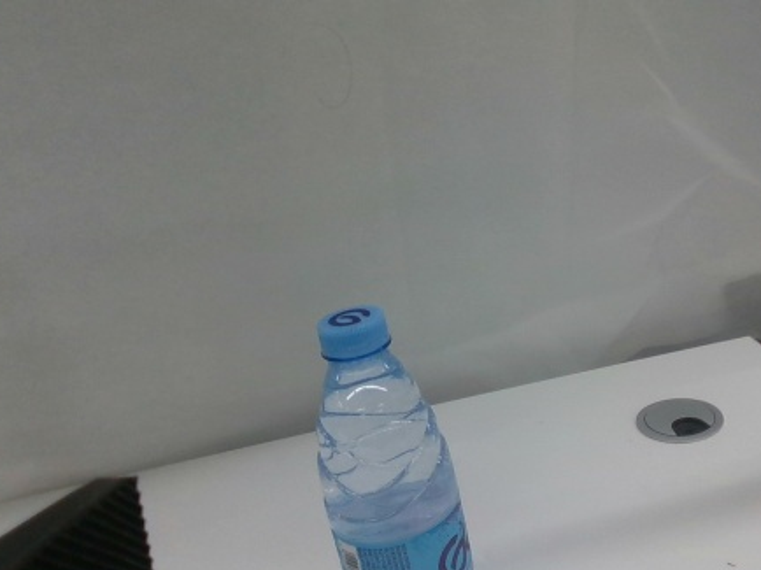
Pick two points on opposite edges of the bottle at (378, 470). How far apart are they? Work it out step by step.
Real size ≈ 6.2 cm
Edges: (324, 482), (449, 456)
Apparent size = √((449 − 324)² + (482 − 456)²) = 128 px
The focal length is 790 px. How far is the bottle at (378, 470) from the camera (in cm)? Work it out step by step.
Distance = focal length × real size ÷ apparent size = 790 × 6.2 ÷ 128 = 38.3 cm
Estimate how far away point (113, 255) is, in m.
0.570
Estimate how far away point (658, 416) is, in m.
0.563
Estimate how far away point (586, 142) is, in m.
0.618
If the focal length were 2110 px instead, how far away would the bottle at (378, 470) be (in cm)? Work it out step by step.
Distance = focal length × real size ÷ apparent size = 2110 × 6.2 ÷ 128 = 102.2 cm
